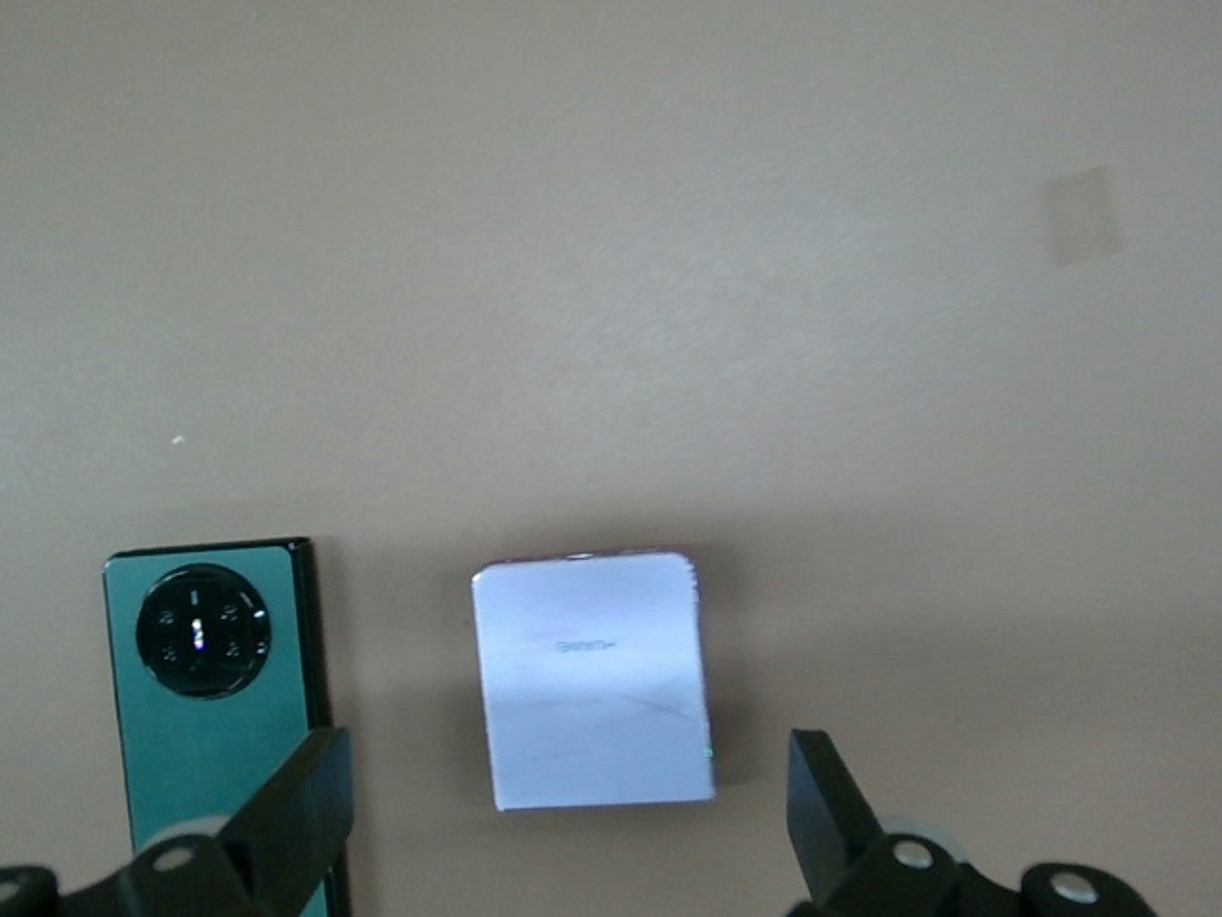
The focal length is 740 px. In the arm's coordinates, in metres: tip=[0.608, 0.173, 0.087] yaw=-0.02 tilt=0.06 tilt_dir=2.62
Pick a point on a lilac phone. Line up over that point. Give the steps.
Lilac phone: pixel (594, 681)
Where the gripper would land: (599, 637)
Error right in the picture ≈ -0.002 m
Error up in the picture ≈ -0.014 m
Picture right, in the arm's axes = (cos(yaw), sin(yaw)) = (cos(-0.02), sin(-0.02)) = (1.000, -0.020)
Picture up, in the arm's axes = (-sin(yaw), cos(yaw)) = (0.020, 1.000)
Move = error right × picture right + error up × picture up = -0.002 × (1.000, -0.020) + (-0.014) × (0.020, 1.000) = (-0.002, -0.014) m
New position = tip + move = (0.608, 0.173) + (-0.002, -0.014) = (0.606, 0.159) m
Distance to move = √((-0.002)² + (-0.014)²) = 0.014 m
Lined up before the move (within 0.02 m)? 0.014 < 0.02, so yes
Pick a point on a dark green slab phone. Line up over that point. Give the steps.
Dark green slab phone: pixel (210, 698)
Where the gripper would land: (599, 637)
Error right in the picture ≈ -0.136 m
Error up in the picture ≈ -0.021 m
Picture right, in the arm's axes = (cos(yaw), sin(yaw)) = (cos(-0.02), sin(-0.02)) = (1.000, -0.020)
Picture up, in the arm's axes = (-sin(yaw), cos(yaw)) = (0.020, 1.000)
Move = error right × picture right + error up × picture up = -0.136 × (1.000, -0.020) + (-0.021) × (0.020, 1.000) = (-0.136, -0.018) m
New position = tip + move = (0.608, 0.173) + (-0.136, -0.018) = (0.472, 0.155) m
Distance to move = √((-0.136)² + (-0.018)²) = 0.137 m
Lined up before the move (within 0.02 m)? 0.137 ≥ 0.02, so no
